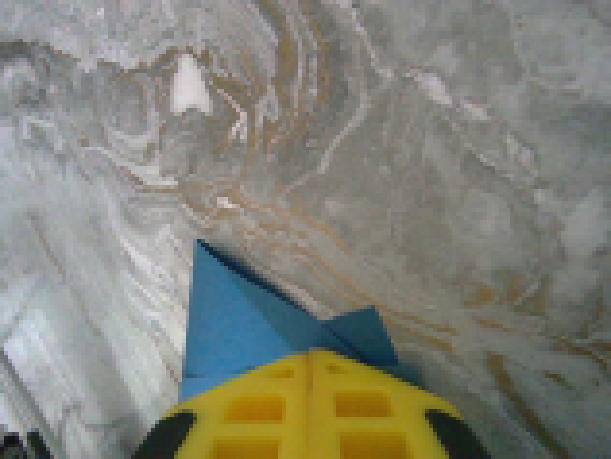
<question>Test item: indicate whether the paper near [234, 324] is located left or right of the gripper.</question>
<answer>Looks like left.</answer>
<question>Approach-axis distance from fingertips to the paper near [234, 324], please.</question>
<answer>I'd say 2.3 cm.</answer>
